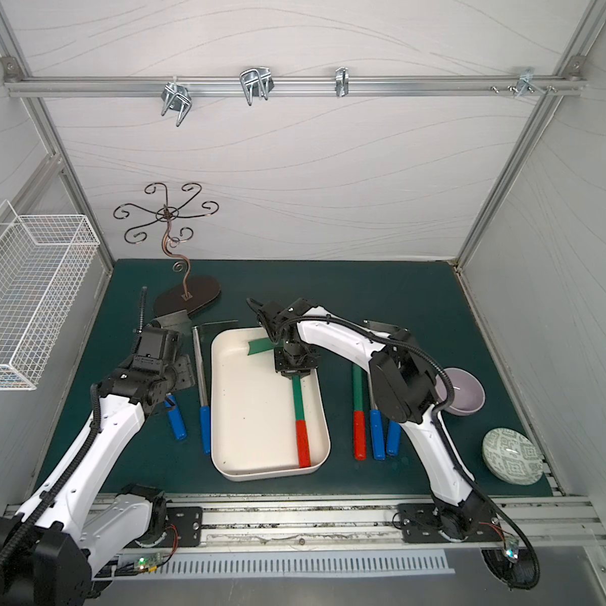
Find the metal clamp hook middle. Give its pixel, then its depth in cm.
(258, 82), 78.2 cm
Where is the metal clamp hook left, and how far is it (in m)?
(178, 97), 0.779 m
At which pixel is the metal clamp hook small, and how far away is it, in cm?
(341, 84), 79.5 cm
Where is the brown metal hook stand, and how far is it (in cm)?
(189, 296), 112.1 cm
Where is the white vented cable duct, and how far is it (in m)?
(441, 563), 0.719 m
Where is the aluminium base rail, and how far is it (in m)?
(575, 521), 0.777 m
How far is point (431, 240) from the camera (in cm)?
120.6
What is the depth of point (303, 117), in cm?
90.4
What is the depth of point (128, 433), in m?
0.522
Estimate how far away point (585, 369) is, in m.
0.785
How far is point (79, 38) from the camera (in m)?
0.776
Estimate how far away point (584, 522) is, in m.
0.770
